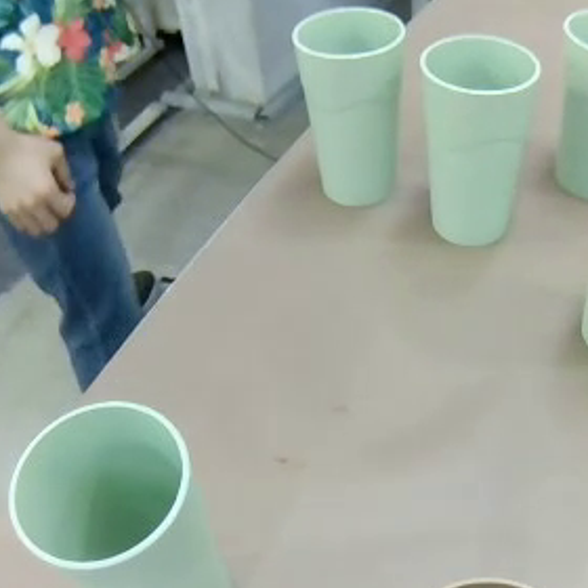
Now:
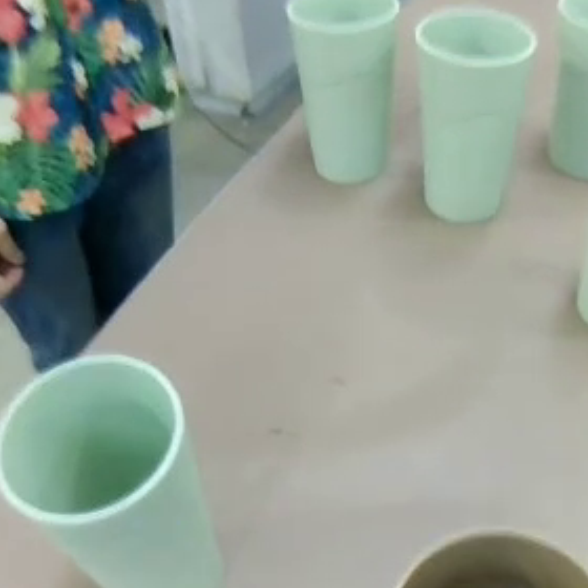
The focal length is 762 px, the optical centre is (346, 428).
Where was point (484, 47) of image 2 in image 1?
[488, 74]
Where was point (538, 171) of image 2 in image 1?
[545, 192]
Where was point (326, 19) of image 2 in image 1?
[332, 47]
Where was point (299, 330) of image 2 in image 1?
[307, 358]
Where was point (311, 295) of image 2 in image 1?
[319, 322]
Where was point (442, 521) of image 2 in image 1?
[444, 551]
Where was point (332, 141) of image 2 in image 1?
[340, 166]
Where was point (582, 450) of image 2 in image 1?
[583, 479]
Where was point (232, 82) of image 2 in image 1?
[245, 87]
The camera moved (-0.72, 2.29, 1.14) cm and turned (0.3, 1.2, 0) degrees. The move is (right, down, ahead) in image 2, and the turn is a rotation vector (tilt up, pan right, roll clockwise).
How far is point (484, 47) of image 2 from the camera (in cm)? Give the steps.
In image 1: (488, 74)
Lens distortion: too large to triangulate
Estimated depth ≈ 54.5 cm
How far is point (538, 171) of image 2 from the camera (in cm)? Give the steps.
In image 1: (545, 192)
Lens distortion: too large to triangulate
Estimated depth ≈ 65.7 cm
